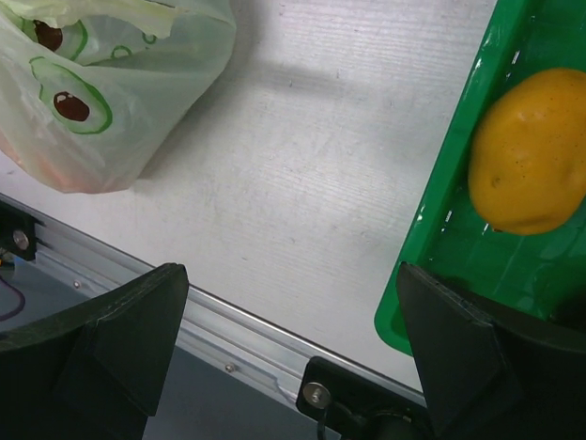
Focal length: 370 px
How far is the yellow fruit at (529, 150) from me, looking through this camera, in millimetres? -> Around 185 mm.
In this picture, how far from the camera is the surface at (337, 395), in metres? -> Around 0.343 m.
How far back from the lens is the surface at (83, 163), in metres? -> Around 0.286 m.
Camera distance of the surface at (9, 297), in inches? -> Around 22.6 in.
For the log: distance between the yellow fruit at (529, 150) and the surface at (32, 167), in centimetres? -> Around 34.5 cm.
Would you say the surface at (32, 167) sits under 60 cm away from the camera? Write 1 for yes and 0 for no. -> 1
